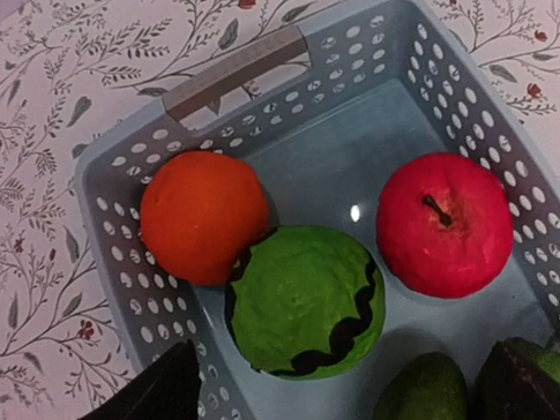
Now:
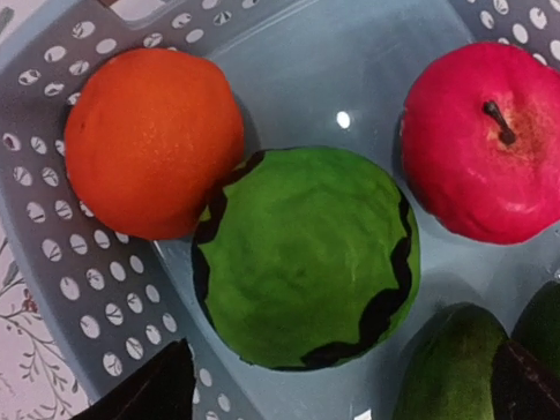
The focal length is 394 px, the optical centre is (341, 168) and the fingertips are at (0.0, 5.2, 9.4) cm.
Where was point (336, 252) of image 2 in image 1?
[317, 289]
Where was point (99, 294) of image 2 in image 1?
[155, 316]
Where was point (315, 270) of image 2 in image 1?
[303, 300]
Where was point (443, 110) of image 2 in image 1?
[398, 202]
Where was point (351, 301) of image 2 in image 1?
[324, 323]
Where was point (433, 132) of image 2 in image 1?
[391, 216]
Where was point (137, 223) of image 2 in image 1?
[190, 268]
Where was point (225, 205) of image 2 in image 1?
[250, 258]
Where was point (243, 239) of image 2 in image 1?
[259, 278]
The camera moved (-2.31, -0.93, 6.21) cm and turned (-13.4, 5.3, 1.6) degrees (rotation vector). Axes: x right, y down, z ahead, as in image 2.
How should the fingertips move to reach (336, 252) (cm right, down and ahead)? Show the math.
In image 1: (317, 289)
Lens distortion: too large to triangulate
Depth by eye ~ 10.3 cm
Right of the camera = (x - centre x) * depth / focal length = (336 - 341) * 10.3 / 394 = -0.1 cm
Down from the camera = (y - centre y) * depth / focal length = (252 - 168) * 10.3 / 394 = 2.2 cm
Offset = (right, down, depth) - fingertips = (-0.1, 2.2, 10.3) - (0.0, 5.2, 9.4) = (-0.1, -3.0, 0.9) cm
If I closed now, would that point be between the fingertips? no
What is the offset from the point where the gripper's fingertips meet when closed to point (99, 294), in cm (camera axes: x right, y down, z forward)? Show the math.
In image 1: (155, 316)
Lens distortion: too large to triangulate
Depth by eye ~ 12.2 cm
Right of the camera ~ -8.9 cm
Down from the camera ~ 4.7 cm
Offset = (right, down, depth) - fingertips = (-8.9, 4.7, 12.2) - (0.0, 5.2, 9.4) = (-8.9, -0.5, 2.8) cm
If I closed now, would that point be between the fingertips? no
